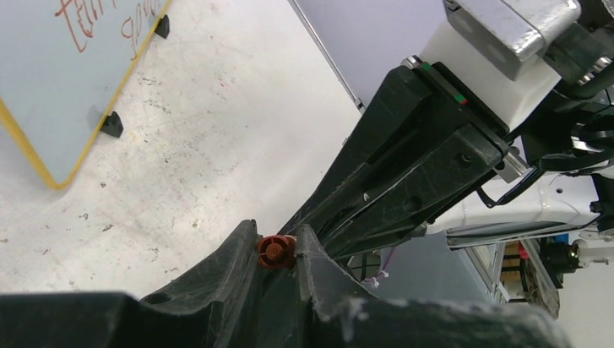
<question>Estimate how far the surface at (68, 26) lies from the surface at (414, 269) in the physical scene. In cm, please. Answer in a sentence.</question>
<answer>The surface at (414, 269) and the surface at (68, 26) are 65.6 centimetres apart.</answer>
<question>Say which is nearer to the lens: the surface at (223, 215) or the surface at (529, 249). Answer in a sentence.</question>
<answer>Of the surface at (223, 215) and the surface at (529, 249), the camera is closer to the surface at (223, 215).</answer>
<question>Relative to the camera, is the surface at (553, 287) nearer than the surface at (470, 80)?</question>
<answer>no</answer>
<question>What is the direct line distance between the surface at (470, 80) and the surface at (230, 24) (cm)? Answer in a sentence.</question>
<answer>From the surface at (470, 80) to the surface at (230, 24) it is 46.3 centimetres.</answer>
